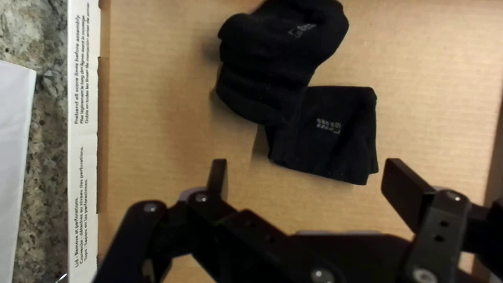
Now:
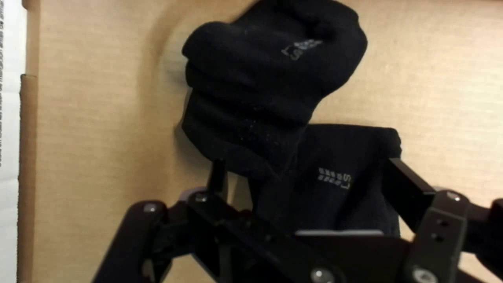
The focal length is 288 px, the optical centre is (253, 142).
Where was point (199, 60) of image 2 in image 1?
[230, 41]
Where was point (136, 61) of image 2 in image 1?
[181, 44]
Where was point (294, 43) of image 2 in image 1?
[297, 26]
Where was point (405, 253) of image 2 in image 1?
on the gripper
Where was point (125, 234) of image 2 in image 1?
on the gripper
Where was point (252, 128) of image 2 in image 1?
[268, 89]
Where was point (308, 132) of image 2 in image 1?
[308, 92]
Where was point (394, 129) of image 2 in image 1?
[371, 88]
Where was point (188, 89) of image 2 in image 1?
[220, 63]
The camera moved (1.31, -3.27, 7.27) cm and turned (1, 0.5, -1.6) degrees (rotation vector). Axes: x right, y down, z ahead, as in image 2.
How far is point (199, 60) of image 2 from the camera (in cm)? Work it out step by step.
In image 1: (230, 41)
Lens distortion: small
With the camera's turn undone = (230, 41) rotated by (-1, -0.5, 1.6) degrees = (230, 46)
Parallax in x = 230 - 199 = 31 px
Pixels from centre = 230 - 253 = -23 px
Depth = (focal length * move right - pixels from centre * move ahead) / parallax = (288 * 1.31 - (-23) * 7.27) / 31 = (377.28 - (-167.21)) / 31 = 544.49 / 31 = 17.6 cm
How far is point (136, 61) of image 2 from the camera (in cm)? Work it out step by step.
In image 1: (181, 44)
Lens distortion: small
With the camera's turn undone = (181, 44) rotated by (-1, -0.5, 1.6) degrees = (181, 47)
Parallax in x = 181 - 136 = 45 px
Pixels from centre = 181 - 253 = -72 px
Depth = (focal length * move right - pixels from centre * move ahead) / parallax = (288 * 1.31 - (-72) * 7.27) / 45 = (377.28 - (-523.44)) / 45 = 900.72 / 45 = 20.0 cm
